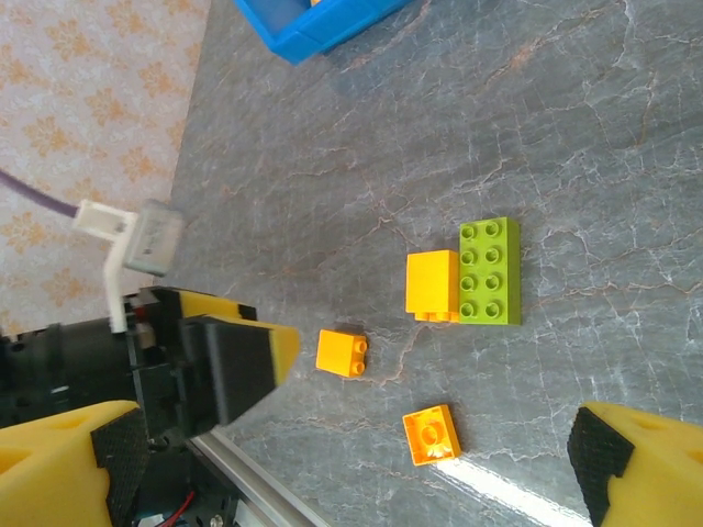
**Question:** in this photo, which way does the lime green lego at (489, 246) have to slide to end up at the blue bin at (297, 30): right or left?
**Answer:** left

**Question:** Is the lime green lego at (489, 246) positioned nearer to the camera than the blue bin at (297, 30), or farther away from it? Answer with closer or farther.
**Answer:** closer

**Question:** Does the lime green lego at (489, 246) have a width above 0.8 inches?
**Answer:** yes

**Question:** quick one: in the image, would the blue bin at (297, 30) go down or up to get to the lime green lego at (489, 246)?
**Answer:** down

